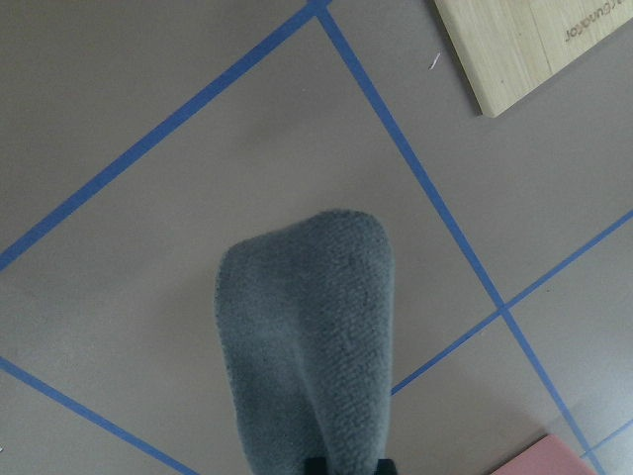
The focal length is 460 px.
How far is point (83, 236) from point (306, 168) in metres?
0.191

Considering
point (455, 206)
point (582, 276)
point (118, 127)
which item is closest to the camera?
point (118, 127)

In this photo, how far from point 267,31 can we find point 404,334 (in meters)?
0.342

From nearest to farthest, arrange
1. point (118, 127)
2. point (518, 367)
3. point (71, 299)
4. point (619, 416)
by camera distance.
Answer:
point (118, 127)
point (71, 299)
point (518, 367)
point (619, 416)

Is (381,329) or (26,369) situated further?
(26,369)

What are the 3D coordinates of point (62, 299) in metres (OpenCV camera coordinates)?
(-0.216, 0.050, 0.391)

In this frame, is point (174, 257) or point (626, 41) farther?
point (626, 41)

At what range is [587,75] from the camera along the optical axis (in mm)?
435

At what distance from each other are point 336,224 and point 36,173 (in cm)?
29.2

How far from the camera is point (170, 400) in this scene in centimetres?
46.8

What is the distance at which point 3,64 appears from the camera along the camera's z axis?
1.012 feet

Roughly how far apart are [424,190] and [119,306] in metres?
0.300

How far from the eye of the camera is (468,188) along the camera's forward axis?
454mm

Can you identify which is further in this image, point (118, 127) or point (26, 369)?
point (26, 369)

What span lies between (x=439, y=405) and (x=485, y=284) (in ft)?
0.586

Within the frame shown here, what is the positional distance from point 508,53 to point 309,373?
355 millimetres

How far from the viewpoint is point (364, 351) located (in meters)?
0.136

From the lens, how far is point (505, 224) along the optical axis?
0.487 m

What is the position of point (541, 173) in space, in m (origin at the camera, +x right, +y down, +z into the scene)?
(0.230, -0.068, 0.470)

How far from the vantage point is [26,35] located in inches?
11.99

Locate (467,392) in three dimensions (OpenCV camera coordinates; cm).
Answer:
(19.3, 19.5, 59.1)

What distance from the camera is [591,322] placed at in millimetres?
598

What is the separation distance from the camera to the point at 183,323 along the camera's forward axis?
0.433 meters
